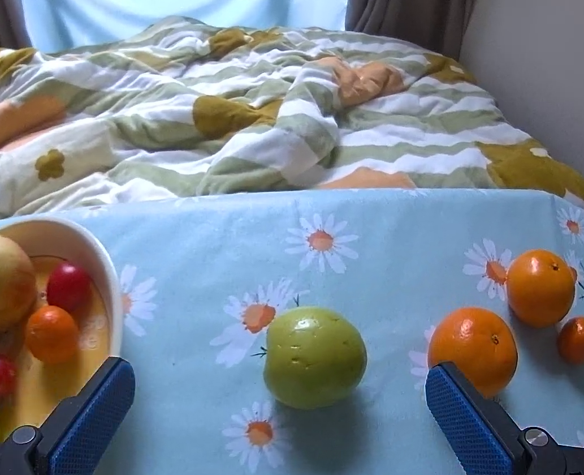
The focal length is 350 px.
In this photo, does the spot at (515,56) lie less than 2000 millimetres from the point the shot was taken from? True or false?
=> true
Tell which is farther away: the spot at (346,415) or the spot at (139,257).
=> the spot at (139,257)
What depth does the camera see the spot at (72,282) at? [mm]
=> 192 millimetres
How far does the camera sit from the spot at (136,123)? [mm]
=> 602 millimetres
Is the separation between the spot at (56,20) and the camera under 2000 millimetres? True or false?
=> true
